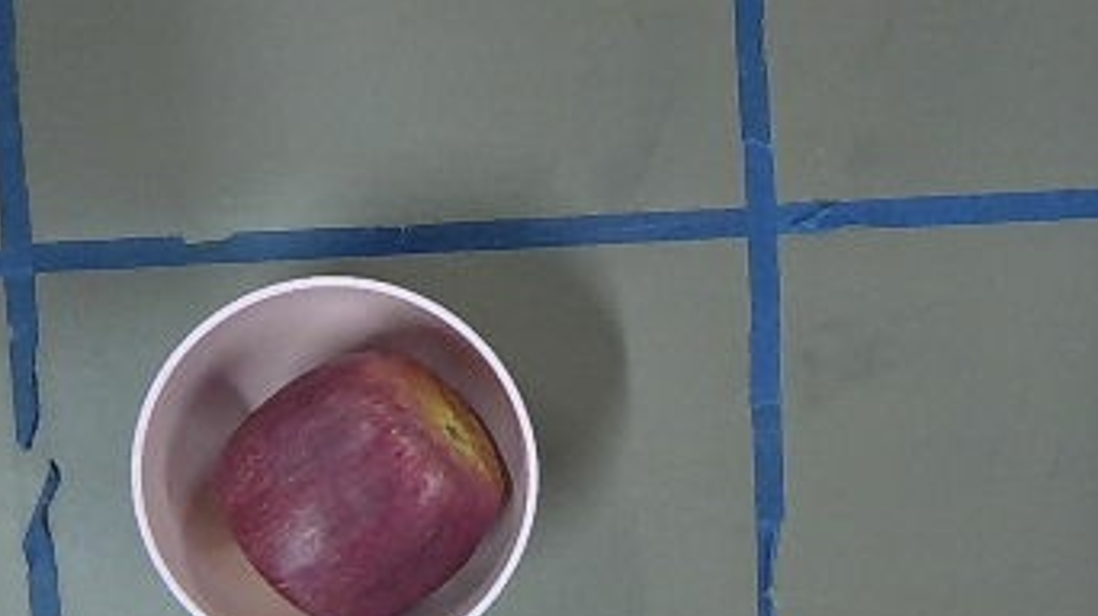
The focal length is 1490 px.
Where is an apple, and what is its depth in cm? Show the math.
Location: (361, 486)
Edges: (267, 577), (454, 391)
Apparent size = √((454 - 267)² + (577 - 391)²) = 264 px
True size ≈ 7.9 cm
Distance = focal length · true size / apparent size = 1490 · 7.9 / 264 = 44.6 cm
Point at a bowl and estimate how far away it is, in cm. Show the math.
Location: (296, 325)
Edges: (133, 474), (537, 474)
Apparent size = 537 - 133 = 404 px
True size ≈ 12.4 cm
Distance = focal length · true size / apparent size = 1490 · 12.4 / 404 = 45.7 cm
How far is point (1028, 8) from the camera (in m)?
0.49
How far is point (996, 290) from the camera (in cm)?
49.9
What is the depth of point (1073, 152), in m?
0.50
